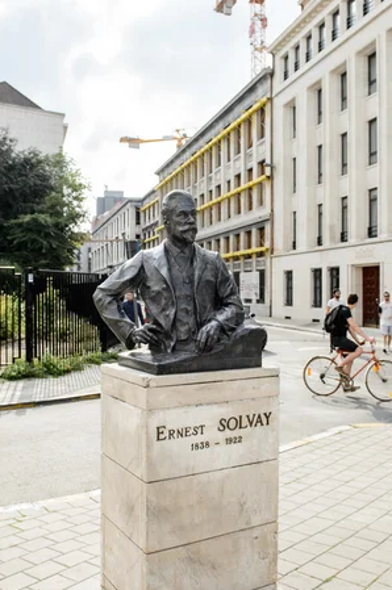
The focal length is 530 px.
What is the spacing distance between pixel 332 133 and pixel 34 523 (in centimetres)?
3111

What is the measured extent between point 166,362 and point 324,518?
8.41 feet

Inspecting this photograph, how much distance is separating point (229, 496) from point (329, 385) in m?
7.72

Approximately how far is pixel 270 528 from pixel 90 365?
1092 centimetres

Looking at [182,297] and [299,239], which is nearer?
[182,297]

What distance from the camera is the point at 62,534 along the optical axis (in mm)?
4375

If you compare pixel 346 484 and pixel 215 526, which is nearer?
pixel 215 526

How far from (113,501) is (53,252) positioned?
30.2 meters

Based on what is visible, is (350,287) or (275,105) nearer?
(350,287)

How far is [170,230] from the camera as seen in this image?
12.2 ft

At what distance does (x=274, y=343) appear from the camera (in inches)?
819

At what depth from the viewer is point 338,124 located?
3174 cm

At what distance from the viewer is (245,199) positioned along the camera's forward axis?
44693 mm

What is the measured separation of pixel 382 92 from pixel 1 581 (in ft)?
94.2

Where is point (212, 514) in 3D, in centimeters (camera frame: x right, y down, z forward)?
(10, 137, 328)

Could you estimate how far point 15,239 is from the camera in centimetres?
3139

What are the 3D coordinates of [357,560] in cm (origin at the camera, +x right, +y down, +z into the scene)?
(121, 200, 394)

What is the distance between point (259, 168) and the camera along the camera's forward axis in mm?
41864

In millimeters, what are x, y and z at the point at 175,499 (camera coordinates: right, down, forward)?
(-122, 1230, 3148)

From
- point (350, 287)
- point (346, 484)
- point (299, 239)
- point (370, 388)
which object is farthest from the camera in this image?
point (299, 239)

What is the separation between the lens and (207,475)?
3252 millimetres

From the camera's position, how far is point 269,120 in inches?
1569

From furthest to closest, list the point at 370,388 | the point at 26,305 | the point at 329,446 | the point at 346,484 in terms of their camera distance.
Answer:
1. the point at 26,305
2. the point at 370,388
3. the point at 329,446
4. the point at 346,484
